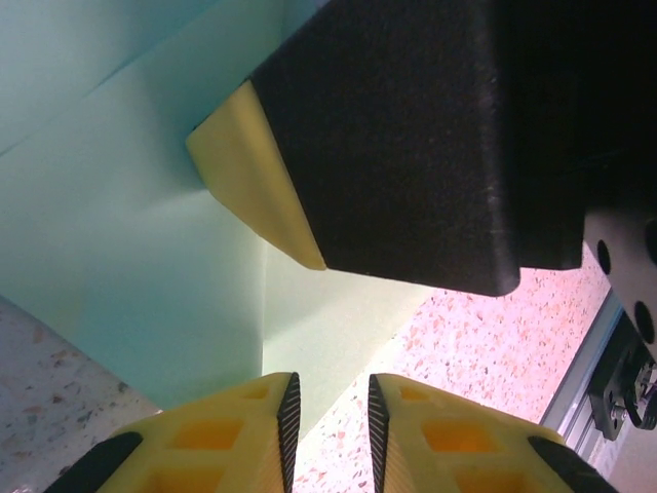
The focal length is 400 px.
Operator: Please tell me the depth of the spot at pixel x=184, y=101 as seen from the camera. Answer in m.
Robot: 0.090
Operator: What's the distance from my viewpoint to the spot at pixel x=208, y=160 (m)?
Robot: 0.082
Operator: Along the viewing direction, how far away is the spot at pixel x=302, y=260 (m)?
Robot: 0.075
